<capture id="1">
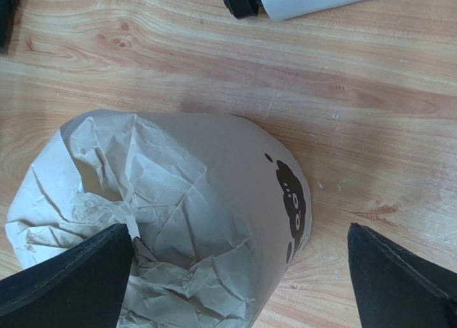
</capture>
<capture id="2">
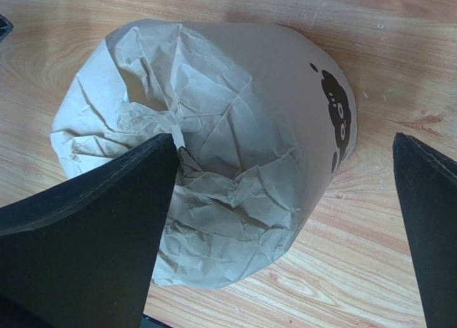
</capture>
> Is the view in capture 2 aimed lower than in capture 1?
Yes.
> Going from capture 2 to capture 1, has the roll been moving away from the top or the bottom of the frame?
The top.
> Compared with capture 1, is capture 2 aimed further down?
Yes.
